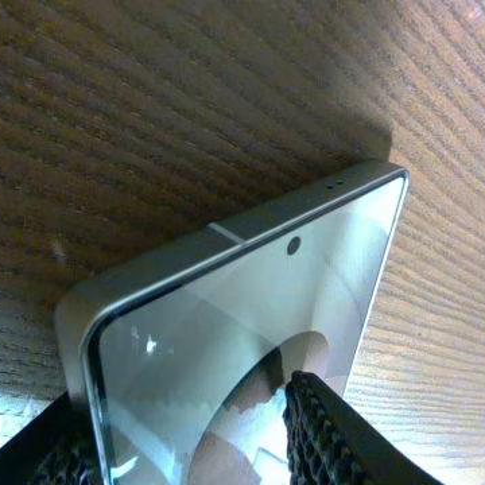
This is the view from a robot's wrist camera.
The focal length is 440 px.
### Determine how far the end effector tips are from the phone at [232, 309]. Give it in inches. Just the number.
1.1

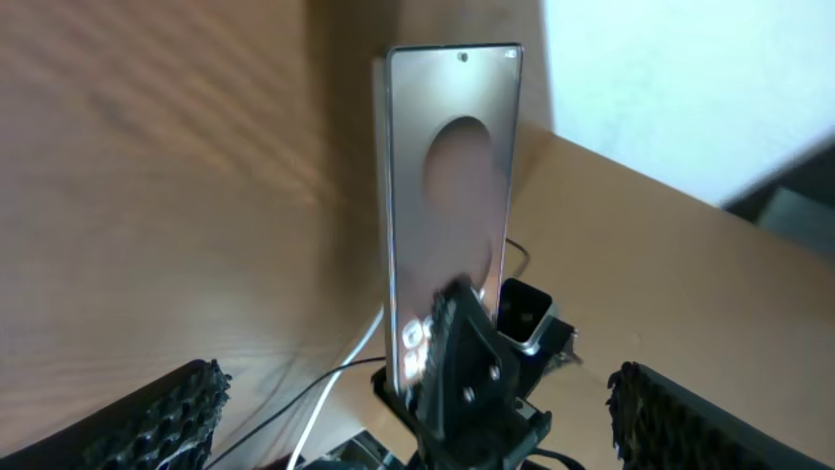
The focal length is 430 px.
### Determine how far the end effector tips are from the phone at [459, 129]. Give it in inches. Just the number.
5.0

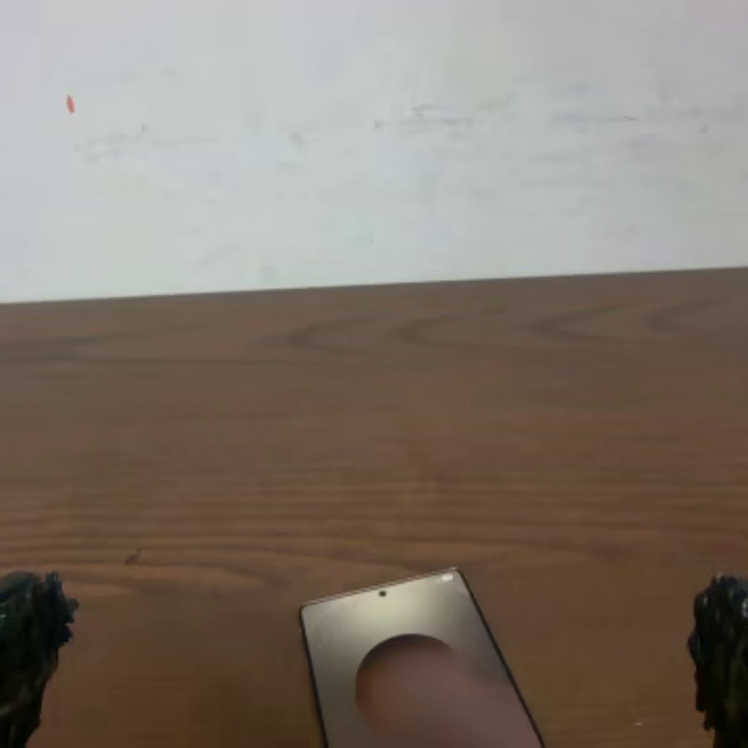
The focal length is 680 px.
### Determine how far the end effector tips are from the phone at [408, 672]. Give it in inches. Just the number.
7.8

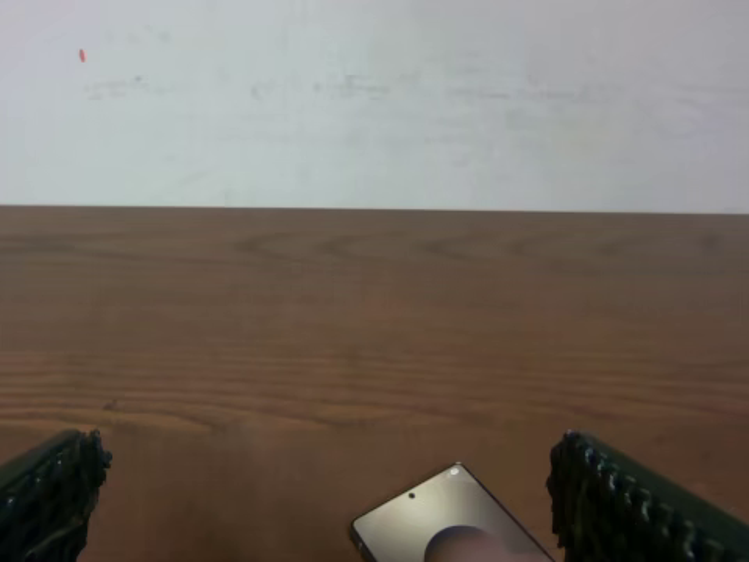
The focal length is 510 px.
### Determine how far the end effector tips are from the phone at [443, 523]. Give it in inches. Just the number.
7.6

